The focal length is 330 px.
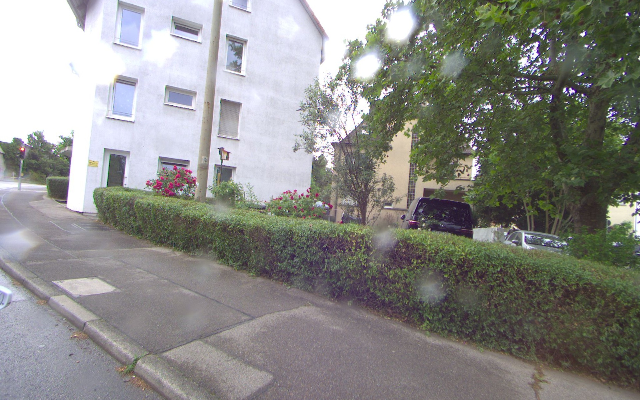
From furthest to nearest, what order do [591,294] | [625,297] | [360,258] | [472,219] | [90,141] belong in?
[90,141]
[472,219]
[360,258]
[591,294]
[625,297]

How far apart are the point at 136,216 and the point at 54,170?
249ft

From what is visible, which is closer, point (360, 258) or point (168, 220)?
point (360, 258)

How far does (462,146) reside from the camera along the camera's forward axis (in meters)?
7.88

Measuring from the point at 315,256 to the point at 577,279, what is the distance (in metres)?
3.27

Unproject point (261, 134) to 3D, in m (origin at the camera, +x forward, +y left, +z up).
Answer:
(14.60, 2.65, 3.16)

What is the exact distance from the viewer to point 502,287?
3568 mm

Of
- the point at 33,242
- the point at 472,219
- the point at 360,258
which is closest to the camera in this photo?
the point at 360,258

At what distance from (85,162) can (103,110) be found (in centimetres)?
200

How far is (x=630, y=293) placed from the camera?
2.89 metres

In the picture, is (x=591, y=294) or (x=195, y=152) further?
(x=195, y=152)

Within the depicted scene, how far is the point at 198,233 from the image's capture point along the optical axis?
21.7 ft

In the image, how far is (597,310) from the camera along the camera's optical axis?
3045 millimetres

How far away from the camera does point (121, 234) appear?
8807 millimetres

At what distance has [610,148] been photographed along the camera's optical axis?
5.93 metres

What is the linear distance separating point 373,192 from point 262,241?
2.90 m

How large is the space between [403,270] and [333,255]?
991 millimetres

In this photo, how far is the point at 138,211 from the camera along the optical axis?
7.99 m

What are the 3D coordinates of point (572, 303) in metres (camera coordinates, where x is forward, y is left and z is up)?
(3.18, -2.42, -0.87)

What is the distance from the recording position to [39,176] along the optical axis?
61.6 meters

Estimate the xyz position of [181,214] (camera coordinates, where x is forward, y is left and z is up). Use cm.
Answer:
(693, 294, -10)

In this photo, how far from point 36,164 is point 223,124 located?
2720 inches

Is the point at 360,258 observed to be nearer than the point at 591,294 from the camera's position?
No
